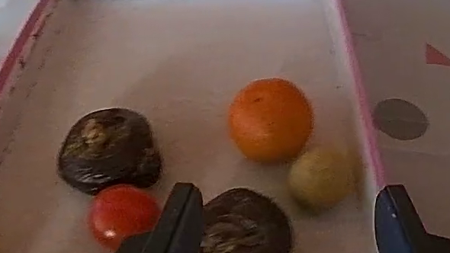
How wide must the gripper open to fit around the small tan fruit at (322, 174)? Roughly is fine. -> 1 in.
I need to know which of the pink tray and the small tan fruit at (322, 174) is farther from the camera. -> The pink tray.
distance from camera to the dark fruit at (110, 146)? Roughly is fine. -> 8 in.
